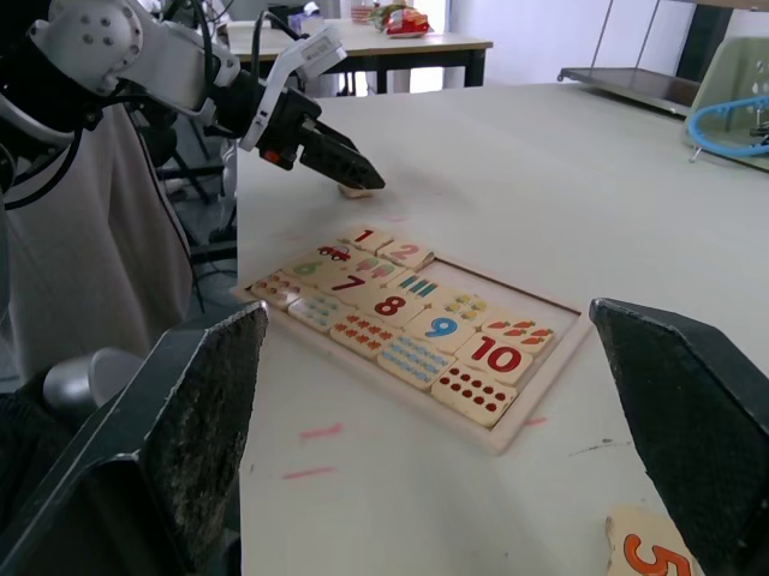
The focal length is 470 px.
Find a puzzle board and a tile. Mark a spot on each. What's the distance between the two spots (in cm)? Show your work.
Puzzle board: at (469, 347), depth ≈ 25.5 cm
Tile: at (469, 390), depth ≈ 22.9 cm
Gap in the image plane ≈ 1.8 cm
Depth gap = 25.5 - 22.9 = 2.6 cm
Distance = √(gap in the image plane² + depth gap²) = √(1.8² + 2.6²) = 3.2 cm
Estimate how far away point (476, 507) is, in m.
0.184
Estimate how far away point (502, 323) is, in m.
0.272
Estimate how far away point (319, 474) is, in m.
0.198
